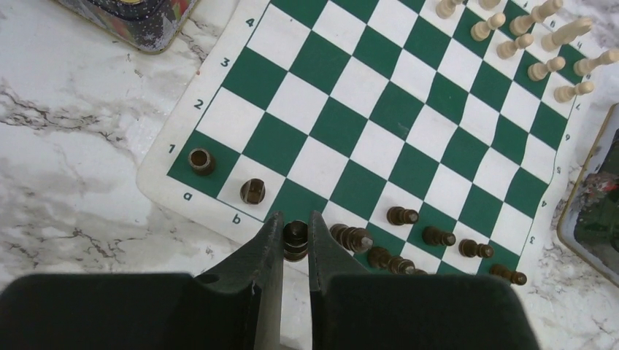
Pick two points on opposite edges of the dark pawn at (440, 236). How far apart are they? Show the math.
Physical span ≈ 2.7 cm
Opposite edges: (422, 235), (455, 237)
Apparent span = sqrt((455 - 422)^2 + (237 - 235)^2) = 33 px
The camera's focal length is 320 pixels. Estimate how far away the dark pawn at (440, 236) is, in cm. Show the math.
Depth = focal length * physical span / apparent span = 320 * 2.7 / 33 = 26.2 cm
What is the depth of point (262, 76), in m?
0.238
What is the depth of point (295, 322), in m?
0.231
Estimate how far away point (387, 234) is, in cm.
25.4
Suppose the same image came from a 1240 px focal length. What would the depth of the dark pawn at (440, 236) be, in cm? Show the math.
Depth = focal length * physical span / apparent span = 1240 * 2.7 / 33 = 101.5 cm
